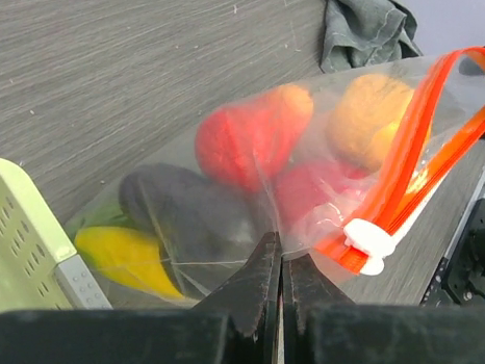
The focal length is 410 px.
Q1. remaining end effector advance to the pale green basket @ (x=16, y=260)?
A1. 4.4 cm

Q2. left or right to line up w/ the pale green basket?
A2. left

